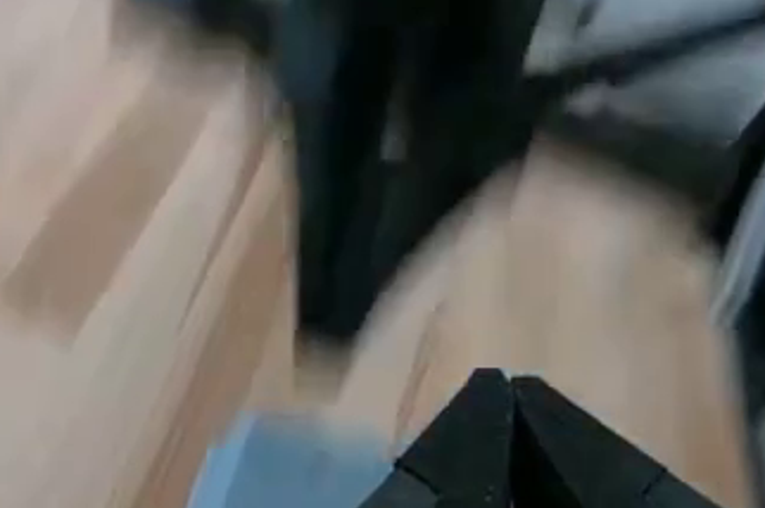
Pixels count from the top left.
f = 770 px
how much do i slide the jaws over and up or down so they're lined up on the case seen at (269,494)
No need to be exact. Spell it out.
eight centimetres left, fourteen centimetres down
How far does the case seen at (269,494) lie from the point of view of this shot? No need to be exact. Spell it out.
thirty-one centimetres
